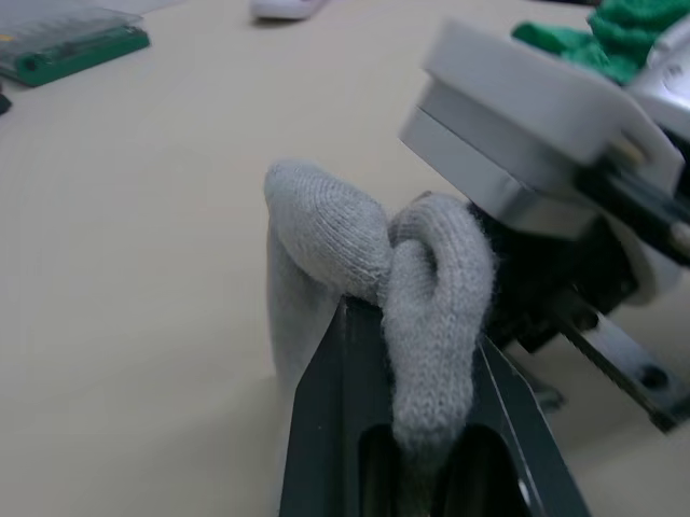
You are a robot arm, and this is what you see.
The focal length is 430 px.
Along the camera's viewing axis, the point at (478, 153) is 9 cm out.
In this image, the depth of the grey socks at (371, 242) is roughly 8 cm.
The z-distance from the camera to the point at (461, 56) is 9 cm.
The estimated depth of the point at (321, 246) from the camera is 8 cm.
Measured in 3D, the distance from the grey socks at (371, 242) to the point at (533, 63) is 4 cm.
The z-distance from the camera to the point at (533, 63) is 8 cm.
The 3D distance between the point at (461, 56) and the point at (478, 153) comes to 2 cm.
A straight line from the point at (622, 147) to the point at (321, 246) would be 6 cm long.
